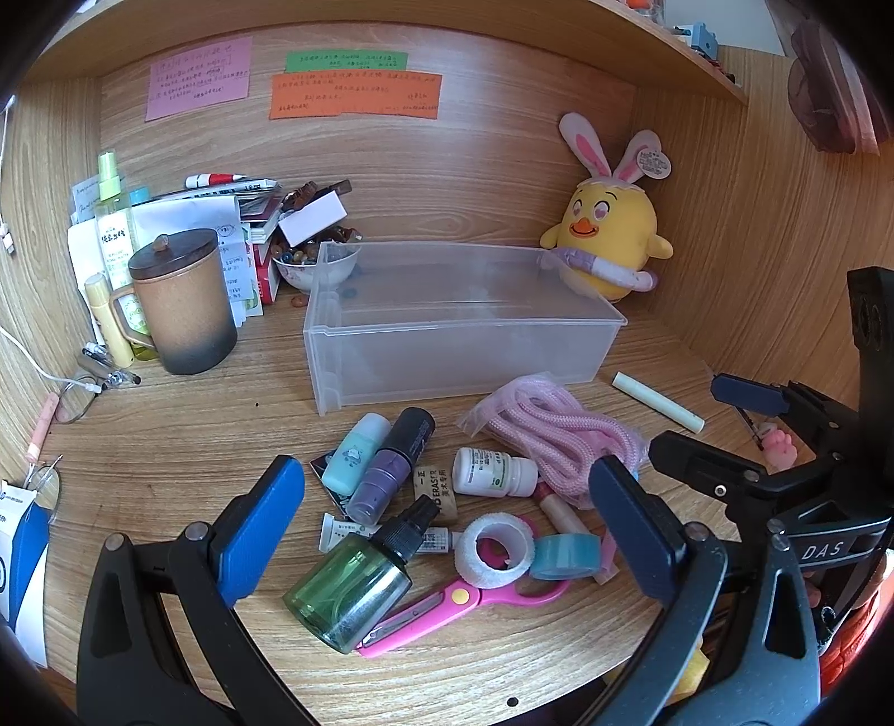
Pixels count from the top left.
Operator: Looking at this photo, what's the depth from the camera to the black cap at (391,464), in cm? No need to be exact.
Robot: 19 cm
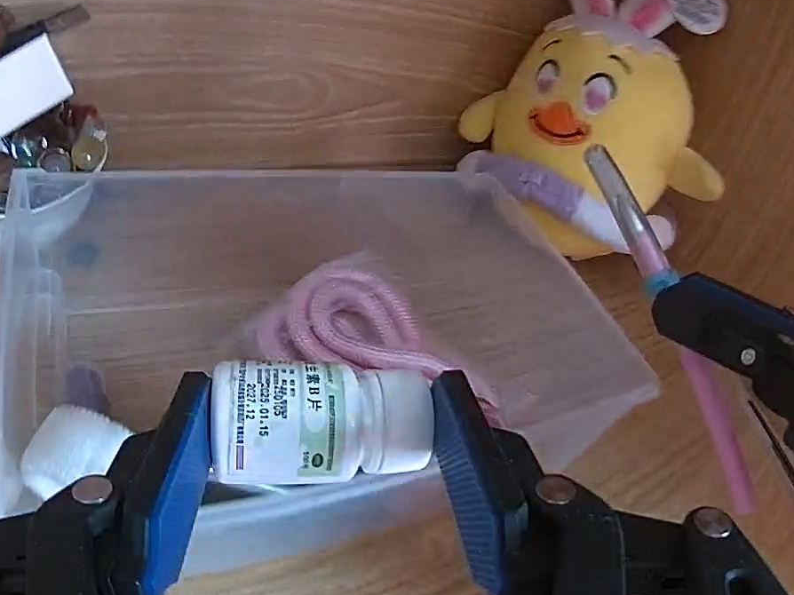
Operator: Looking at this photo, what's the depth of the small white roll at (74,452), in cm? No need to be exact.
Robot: 14 cm
